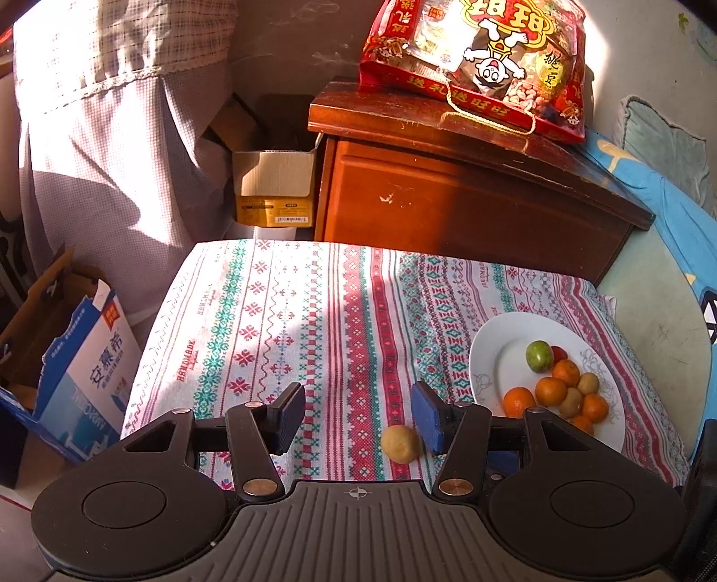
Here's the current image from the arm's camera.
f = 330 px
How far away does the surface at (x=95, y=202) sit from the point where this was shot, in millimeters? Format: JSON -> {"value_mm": 344}
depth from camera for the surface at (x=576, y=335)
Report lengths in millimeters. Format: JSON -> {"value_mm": 346}
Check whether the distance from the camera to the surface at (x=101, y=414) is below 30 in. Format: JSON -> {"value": true}
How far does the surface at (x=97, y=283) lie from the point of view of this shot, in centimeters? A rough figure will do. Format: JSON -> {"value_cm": 36}
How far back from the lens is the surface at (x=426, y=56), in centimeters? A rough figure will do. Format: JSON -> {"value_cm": 40}
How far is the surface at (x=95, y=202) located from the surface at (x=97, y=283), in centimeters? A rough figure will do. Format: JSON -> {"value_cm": 12}
